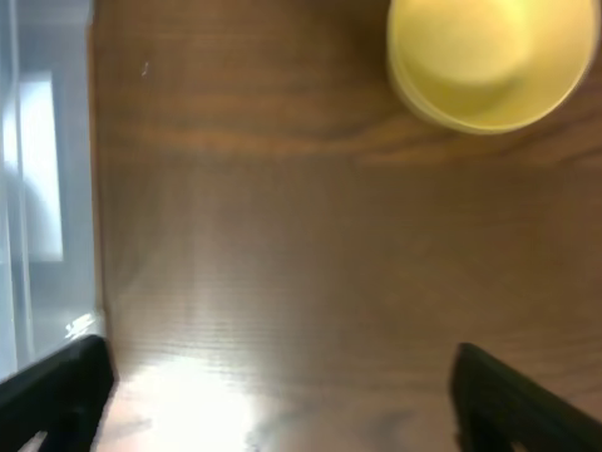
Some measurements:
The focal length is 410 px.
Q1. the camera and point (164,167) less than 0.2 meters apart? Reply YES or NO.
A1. NO

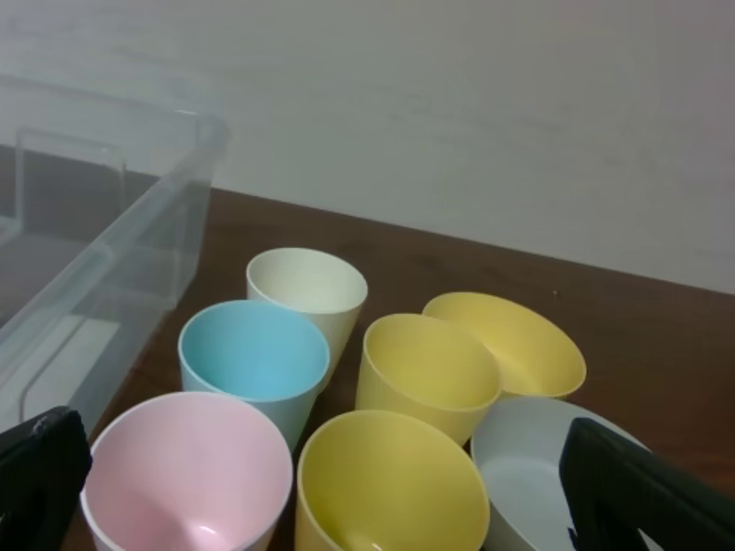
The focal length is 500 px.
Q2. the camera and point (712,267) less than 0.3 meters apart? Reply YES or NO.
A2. NO

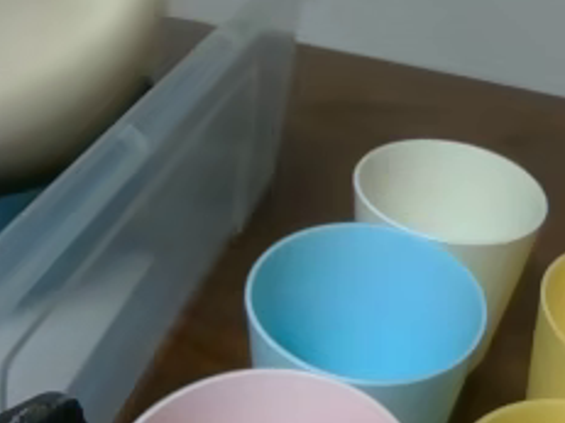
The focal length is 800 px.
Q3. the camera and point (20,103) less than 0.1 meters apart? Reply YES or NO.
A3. NO

